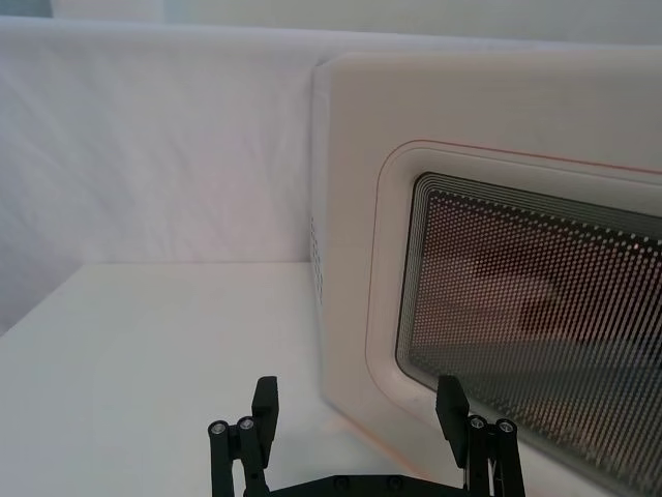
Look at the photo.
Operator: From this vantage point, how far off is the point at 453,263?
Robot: 8.3 in.
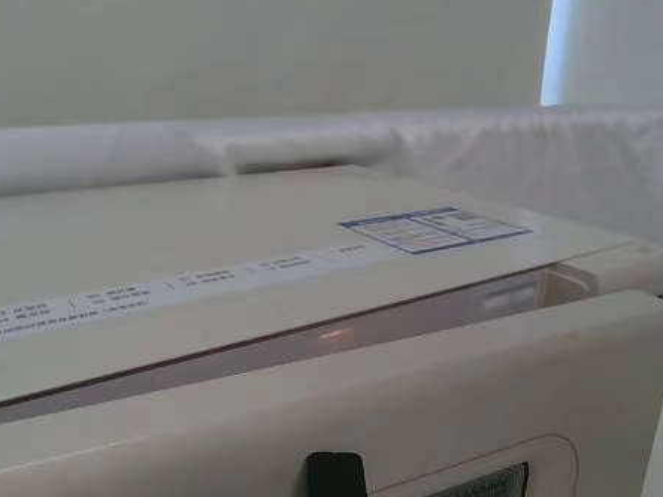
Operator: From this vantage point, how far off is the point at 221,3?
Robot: 22.4 in.
